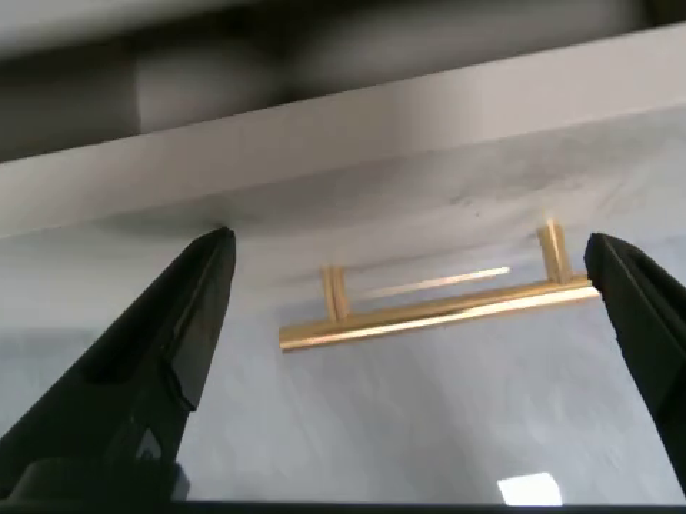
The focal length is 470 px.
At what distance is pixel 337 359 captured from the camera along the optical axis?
0.658 meters

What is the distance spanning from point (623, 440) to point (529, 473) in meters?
0.128

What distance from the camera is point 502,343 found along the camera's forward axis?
24.11 inches

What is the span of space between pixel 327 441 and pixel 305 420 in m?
0.043

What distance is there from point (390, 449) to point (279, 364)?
19.4 centimetres

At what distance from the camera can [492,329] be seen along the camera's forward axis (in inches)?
24.30

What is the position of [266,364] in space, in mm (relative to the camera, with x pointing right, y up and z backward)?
(-108, -155, -681)

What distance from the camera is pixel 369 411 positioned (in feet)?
2.087

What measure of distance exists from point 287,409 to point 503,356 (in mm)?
307

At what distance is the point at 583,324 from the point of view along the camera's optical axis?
59.6 cm

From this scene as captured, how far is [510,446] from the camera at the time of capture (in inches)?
23.36

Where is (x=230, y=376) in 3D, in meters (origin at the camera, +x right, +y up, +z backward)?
(-0.161, -0.173, -0.692)

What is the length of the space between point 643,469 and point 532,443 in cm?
14.2

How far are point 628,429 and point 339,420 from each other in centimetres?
37.8

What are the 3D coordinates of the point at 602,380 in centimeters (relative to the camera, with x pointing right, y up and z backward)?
(33.8, -16.1, -58.1)

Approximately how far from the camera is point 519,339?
609mm

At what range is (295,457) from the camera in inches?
25.49

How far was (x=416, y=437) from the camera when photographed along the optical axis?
617 millimetres
